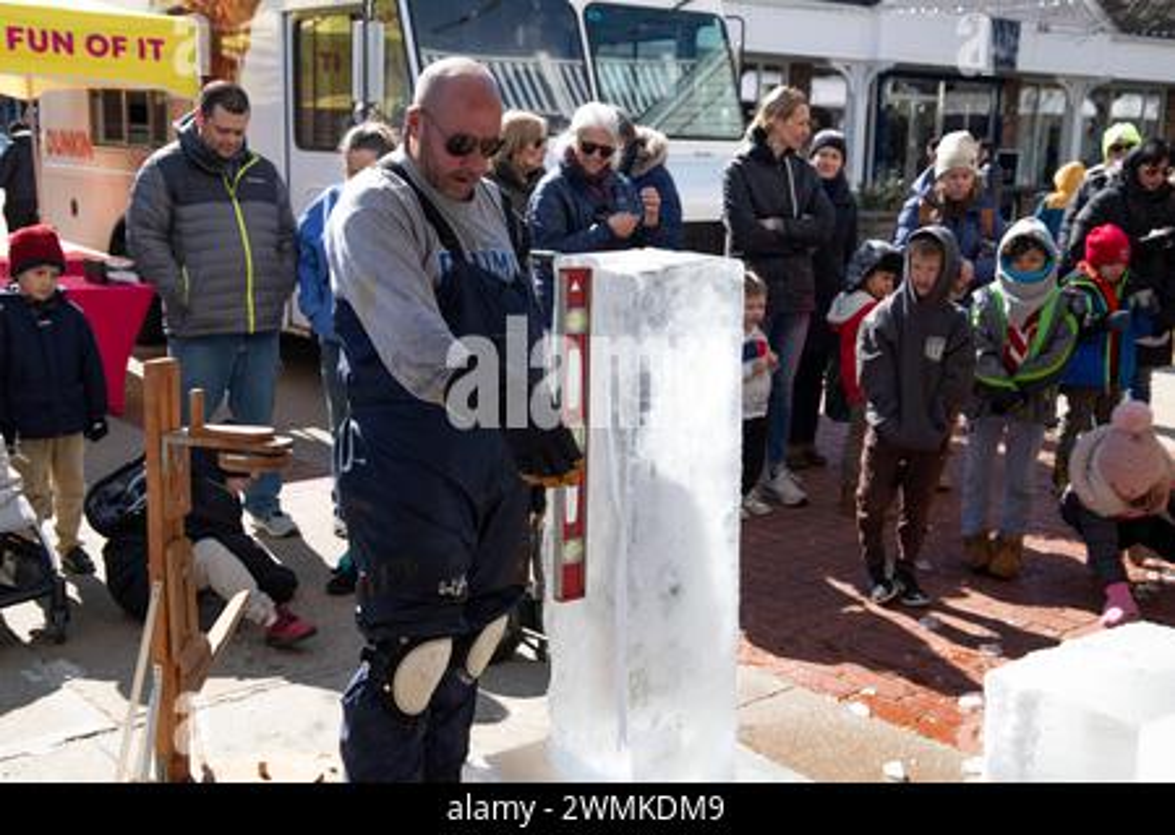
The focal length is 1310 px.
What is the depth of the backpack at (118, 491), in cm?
472.9
